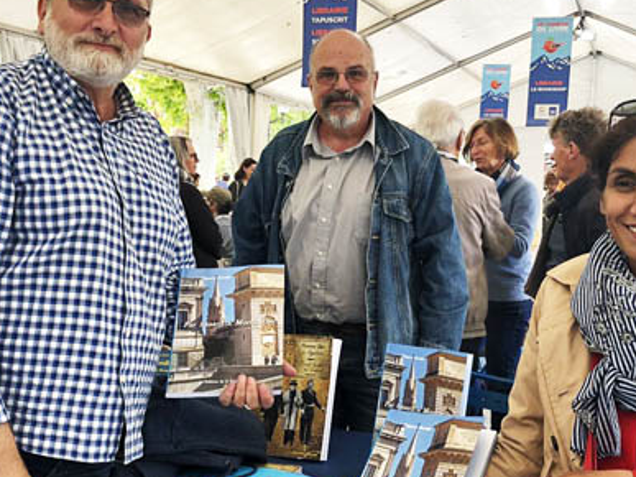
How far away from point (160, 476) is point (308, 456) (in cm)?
46

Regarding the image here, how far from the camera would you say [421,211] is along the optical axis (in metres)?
2.25

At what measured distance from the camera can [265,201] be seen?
2.42 metres

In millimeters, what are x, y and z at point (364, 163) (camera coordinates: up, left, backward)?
(241, -151, -2300)

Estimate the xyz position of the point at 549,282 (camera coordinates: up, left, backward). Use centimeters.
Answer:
(-9, -47, -139)

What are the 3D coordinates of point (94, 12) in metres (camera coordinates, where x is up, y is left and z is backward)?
(0.42, 0.42, -1.38)

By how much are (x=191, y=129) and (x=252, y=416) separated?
11831 mm

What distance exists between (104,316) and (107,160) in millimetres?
301

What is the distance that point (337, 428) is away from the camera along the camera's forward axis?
2.27m

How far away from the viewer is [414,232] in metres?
2.26

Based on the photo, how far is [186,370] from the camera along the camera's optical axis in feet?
4.80

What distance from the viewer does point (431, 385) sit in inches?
66.2

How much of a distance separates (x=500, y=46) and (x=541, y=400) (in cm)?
1685

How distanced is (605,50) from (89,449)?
22149 mm

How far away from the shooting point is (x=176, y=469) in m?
1.60

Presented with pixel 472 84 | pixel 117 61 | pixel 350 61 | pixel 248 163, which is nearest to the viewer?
pixel 117 61

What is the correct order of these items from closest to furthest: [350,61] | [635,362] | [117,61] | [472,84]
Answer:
[635,362] < [117,61] < [350,61] < [472,84]

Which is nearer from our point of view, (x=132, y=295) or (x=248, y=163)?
(x=132, y=295)

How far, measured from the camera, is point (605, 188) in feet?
4.33

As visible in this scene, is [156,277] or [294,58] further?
[294,58]

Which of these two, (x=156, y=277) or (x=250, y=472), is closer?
(x=156, y=277)

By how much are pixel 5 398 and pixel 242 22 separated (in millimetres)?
9819

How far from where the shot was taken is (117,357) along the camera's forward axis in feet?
4.25
